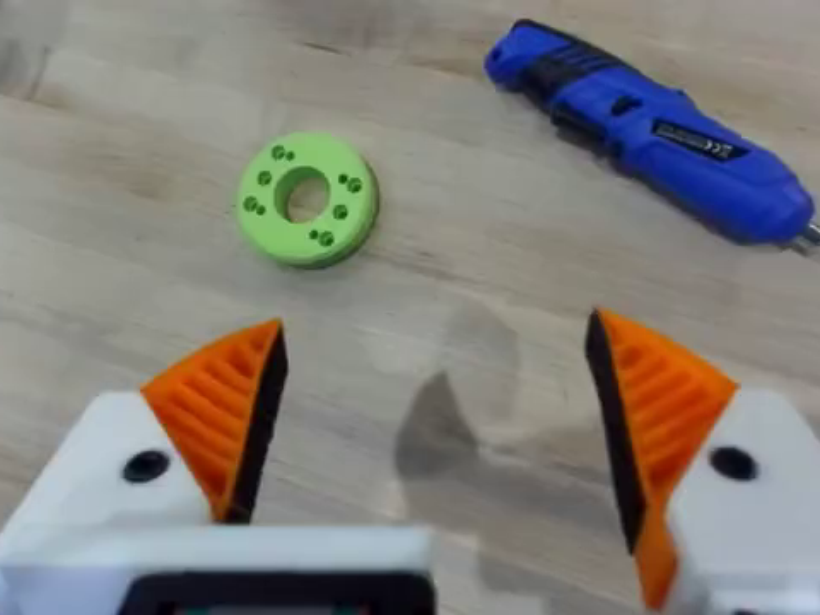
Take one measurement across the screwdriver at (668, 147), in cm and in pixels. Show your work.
Actual span ≈ 4.9 cm
Edges: (646, 182), (695, 106)
Span in the image = √((695 - 646)² + (182 - 106)²) = 90 px
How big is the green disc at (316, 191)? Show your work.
Actual span ≈ 8.7 cm
Edges: (260, 248), (356, 152)
Span in the image = √((356 - 260)² + (248 - 152)²) = 136 px
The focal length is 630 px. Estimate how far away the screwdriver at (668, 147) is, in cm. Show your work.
Distance from the camera = focal length × actual span / span in the image = 630 × 4.9 / 90 = 34.3 cm
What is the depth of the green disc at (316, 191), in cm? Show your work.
Distance from the camera = focal length × actual span / span in the image = 630 × 8.7 / 136 = 40.3 cm
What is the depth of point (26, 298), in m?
0.440
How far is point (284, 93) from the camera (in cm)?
44.2
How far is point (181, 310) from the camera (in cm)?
42.1
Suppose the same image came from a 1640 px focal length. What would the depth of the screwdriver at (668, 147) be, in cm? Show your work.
Distance from the camera = focal length × actual span / span in the image = 1640 × 4.9 / 90 = 89.3 cm
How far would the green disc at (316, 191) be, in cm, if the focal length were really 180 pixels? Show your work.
Distance from the camera = focal length × actual span / span in the image = 180 × 8.7 / 136 = 11.5 cm
